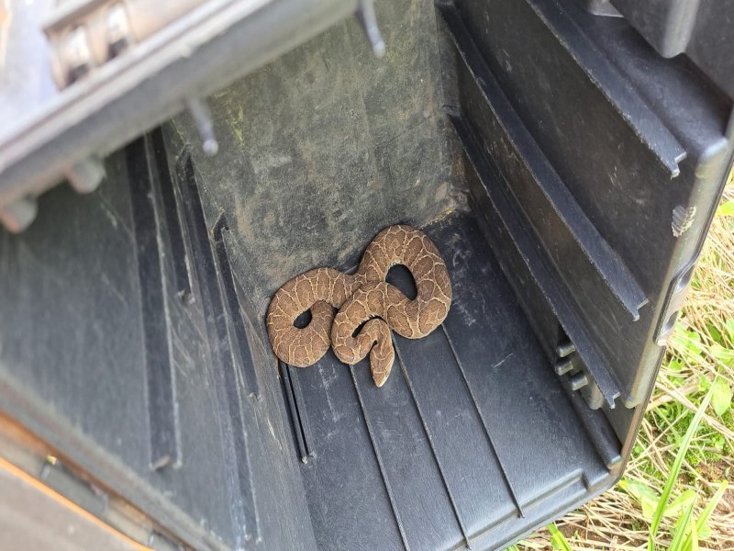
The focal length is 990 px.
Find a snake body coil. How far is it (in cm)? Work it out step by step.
Location: (361, 304)
Opposite edges: (272, 344), (444, 269)
Apparent size = √((444 − 272)² + (344 − 269)²) = 188 px
Physical size ≈ 15.9 cm
Distance from the camera = focal length × physical size ÷ apparent size = 990 × 15.9 ÷ 188 = 83.7 cm
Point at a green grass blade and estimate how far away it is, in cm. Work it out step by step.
Location: (675, 469)
Opposite edges: (648, 548), (712, 385)
Apparent size = √((712 − 648)² + (548 − 385)²) = 175 px
Physical size ≈ 13.1 cm
Distance from the camera = focal length × physical size ÷ apparent size = 990 × 13.1 ÷ 175 = 74.1 cm
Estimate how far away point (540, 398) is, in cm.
76.7
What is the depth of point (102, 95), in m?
0.421
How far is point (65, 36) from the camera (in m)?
0.427
